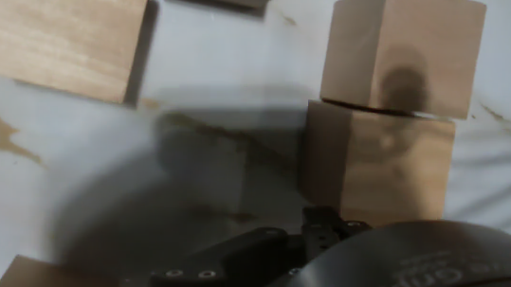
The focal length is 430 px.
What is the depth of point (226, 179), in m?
0.259
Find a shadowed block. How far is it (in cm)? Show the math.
Position in the image: (375, 166)
Opposite edges: (303, 156), (446, 179)
Apparent size = √((446 − 303)² + (179 − 156)²) = 145 px
Real size ≈ 7.9 cm
Distance from the camera = focal length × real size ÷ apparent size = 430 × 7.9 ÷ 145 = 23.4 cm
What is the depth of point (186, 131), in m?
0.249
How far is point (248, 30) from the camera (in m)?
0.252
